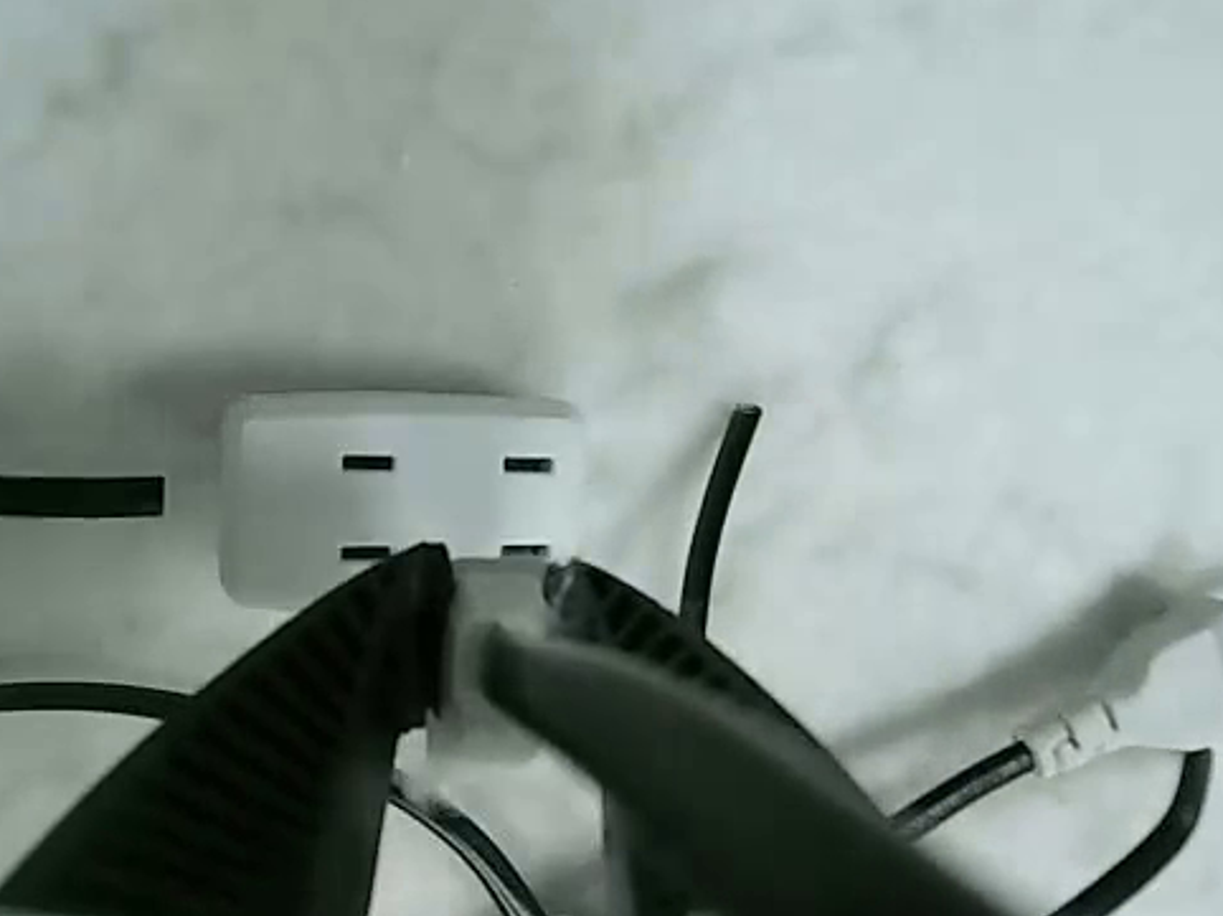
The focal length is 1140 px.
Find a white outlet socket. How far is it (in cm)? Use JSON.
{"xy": [399, 498], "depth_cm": 15.6}
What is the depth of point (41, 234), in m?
0.163
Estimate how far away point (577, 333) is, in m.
0.173
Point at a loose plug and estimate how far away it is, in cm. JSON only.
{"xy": [1201, 673], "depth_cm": 17.6}
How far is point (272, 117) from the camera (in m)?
0.166
